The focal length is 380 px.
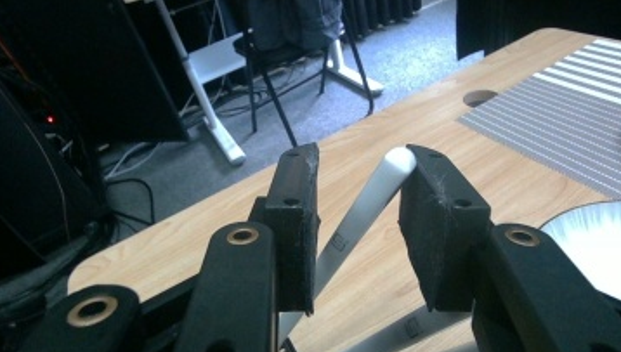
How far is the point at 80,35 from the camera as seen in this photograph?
1435 mm

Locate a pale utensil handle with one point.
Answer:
[363,207]

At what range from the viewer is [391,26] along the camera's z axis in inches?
96.11

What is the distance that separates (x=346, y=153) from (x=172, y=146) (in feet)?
5.301

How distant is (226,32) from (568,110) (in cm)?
178.5

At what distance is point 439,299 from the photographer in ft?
0.260

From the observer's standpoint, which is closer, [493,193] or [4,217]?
[493,193]

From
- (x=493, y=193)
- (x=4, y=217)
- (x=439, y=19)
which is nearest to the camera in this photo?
(x=493, y=193)

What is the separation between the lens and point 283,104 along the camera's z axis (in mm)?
1956

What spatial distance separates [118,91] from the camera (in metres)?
1.570

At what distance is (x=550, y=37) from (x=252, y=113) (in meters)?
1.312

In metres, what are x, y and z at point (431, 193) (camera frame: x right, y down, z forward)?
(0.027, 0.004, 0.082)

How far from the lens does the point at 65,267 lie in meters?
1.323

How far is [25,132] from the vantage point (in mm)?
1151

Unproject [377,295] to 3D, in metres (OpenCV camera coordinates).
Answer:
(0.057, 0.102, 0.322)

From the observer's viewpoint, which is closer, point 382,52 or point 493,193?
point 493,193

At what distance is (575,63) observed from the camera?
0.520m

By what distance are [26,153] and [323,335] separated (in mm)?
1255
